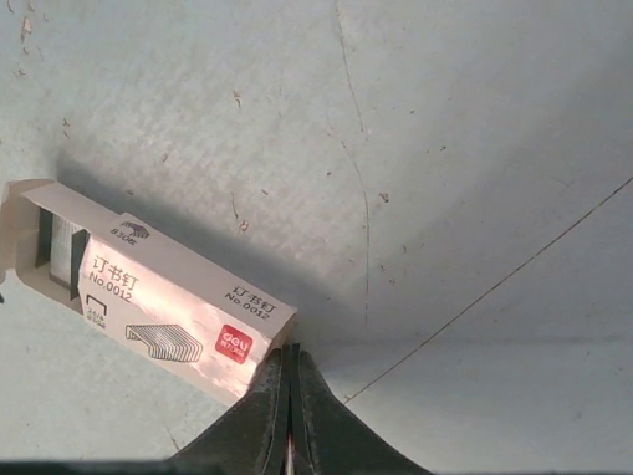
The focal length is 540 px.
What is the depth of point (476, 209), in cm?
11.9
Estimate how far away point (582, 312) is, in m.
0.12
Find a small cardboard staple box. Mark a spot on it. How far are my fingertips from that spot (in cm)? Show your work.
Where the fingertips would meet: pixel (289, 359), depth ≈ 14.9 cm
Small cardboard staple box: pixel (190, 316), depth ≈ 13.3 cm
Forward = object depth - fingertip depth = 13.3 - 14.9 = -1.6 cm
Right of the fingertips ≈ -2.4 cm
Down from the fingertips ≈ -1.2 cm
Straight-line distance = sqrt(forward^2 + right^2 + down^2) = sqrt((-1.6)^2 + (-2.4)^2 + (-1.2)^2) = 3.1 cm
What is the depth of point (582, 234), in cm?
11.4
